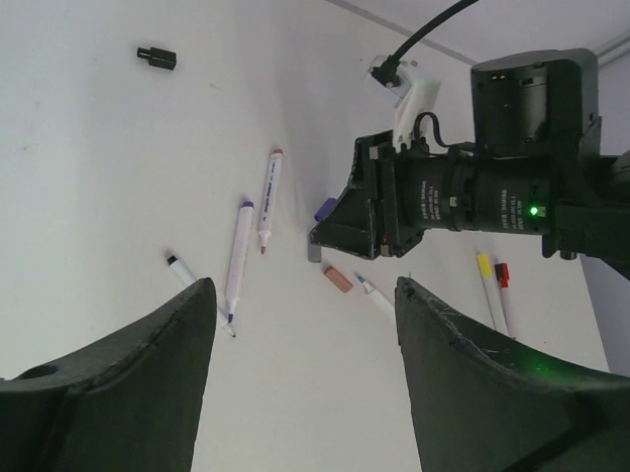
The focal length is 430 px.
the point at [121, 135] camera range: 14.2 inches
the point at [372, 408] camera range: 16.7 inches
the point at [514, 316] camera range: 23.3 inches
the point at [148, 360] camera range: 3.4 inches
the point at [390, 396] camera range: 17.3 inches
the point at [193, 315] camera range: 4.7 inches
